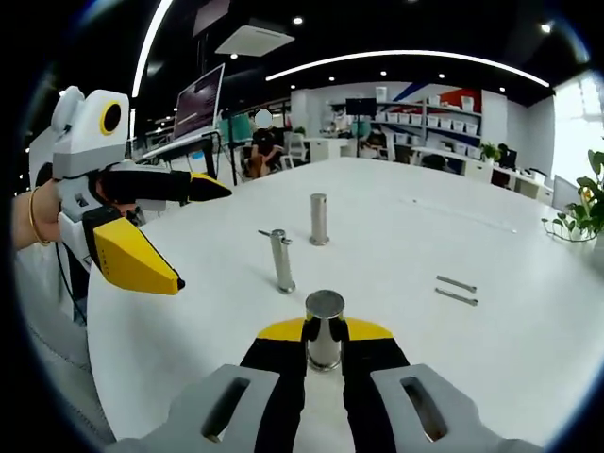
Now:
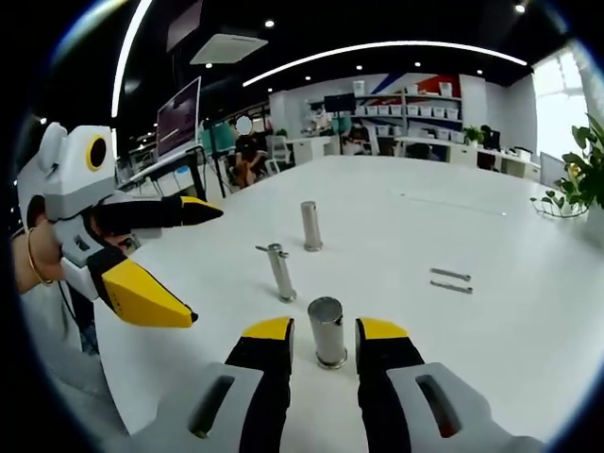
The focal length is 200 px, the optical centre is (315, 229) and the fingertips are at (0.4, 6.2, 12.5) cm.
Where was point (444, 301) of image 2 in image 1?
[447, 310]
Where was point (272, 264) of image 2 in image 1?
[273, 251]
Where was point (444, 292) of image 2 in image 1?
[448, 300]
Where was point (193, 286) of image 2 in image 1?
[192, 265]
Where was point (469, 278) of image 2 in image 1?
[475, 290]
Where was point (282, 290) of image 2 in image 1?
[281, 280]
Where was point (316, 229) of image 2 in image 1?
[324, 223]
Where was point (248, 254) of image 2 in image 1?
[251, 241]
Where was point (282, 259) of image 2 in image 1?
[285, 245]
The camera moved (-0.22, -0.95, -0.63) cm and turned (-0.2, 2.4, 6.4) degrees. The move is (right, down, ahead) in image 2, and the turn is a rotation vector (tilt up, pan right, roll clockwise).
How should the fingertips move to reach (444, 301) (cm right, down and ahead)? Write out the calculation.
Match in image 1: (447, 310)
Lens distortion: too large to triangulate
Estimated depth ≈ 15.8 cm
Right of the camera ≈ 12.7 cm
Down from the camera ≈ 7.1 cm
Offset = (right, down, depth) - fingertips = (12.7, 7.1, 15.8) - (0.4, 6.2, 12.5) = (12.3, 0.9, 3.3) cm
Between the fingers? no
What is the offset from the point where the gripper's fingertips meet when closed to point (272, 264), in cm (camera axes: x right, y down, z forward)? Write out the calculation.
Match in image 1: (273, 251)
Lens distortion: small
With the camera's turn undone = (273, 251) rotated by (0.2, -2.4, -6.4) degrees = (267, 256)
Parallax in y = 256 - 264 = -8 px, too small to triangulate
Estimated depth ≈ 16.9 cm
Right of the camera = (x - centre x) × depth / focal length = (272 - 315) × 16.9 / 200 = -3.6 cm
Down from the camera = (y - centre y) × depth / focal length = (264 - 229) × 16.9 / 200 = 3.0 cm
Offset = (right, down, depth) - fingertips = (-3.6, 3.0, 16.9) - (0.4, 6.2, 12.5) = (-4.0, -3.2, 4.4) cm
Between the fingers? no
